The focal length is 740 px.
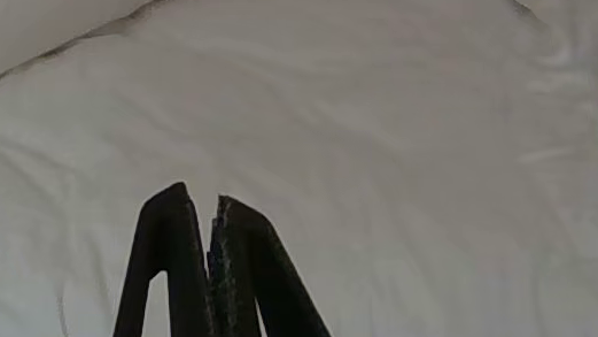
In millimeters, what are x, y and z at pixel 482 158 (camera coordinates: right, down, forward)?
(115, -5, 517)

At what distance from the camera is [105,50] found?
589mm

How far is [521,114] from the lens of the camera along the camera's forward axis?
55.8 cm

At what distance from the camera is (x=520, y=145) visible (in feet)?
1.740

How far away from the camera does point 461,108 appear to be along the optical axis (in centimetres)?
56.2

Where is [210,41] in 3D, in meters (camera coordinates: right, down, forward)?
(-0.075, -0.102, 0.618)

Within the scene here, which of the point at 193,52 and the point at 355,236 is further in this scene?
the point at 193,52

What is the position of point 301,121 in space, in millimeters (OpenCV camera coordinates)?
(-2, -32, 535)

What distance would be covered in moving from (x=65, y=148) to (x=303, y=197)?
16.1 centimetres

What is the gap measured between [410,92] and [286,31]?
0.414 ft

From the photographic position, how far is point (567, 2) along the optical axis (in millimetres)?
624

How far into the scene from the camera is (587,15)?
1.971ft

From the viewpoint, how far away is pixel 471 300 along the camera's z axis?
438 millimetres

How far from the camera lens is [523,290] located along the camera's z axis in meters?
0.448

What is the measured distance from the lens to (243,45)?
2.028ft

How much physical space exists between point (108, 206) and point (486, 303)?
22.7 centimetres

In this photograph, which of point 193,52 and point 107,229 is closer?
point 107,229

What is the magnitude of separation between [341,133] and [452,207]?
0.093 meters

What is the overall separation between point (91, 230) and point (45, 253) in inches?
1.23

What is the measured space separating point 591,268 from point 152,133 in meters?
0.283
